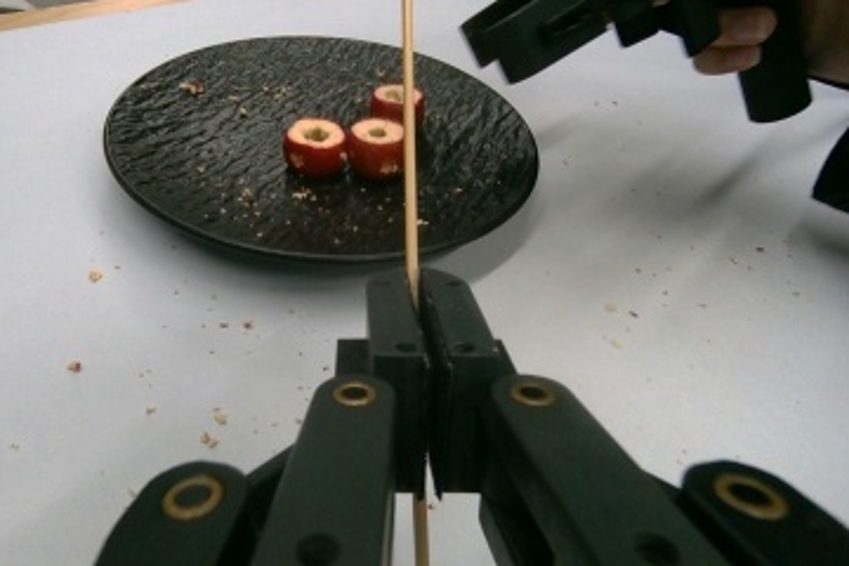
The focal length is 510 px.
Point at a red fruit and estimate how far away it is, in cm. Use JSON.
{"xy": [314, 135], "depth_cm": 24.4}
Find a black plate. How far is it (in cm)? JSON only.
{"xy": [192, 145], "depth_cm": 24.6}
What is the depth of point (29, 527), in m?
0.135
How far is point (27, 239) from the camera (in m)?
0.209
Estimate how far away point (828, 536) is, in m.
0.050
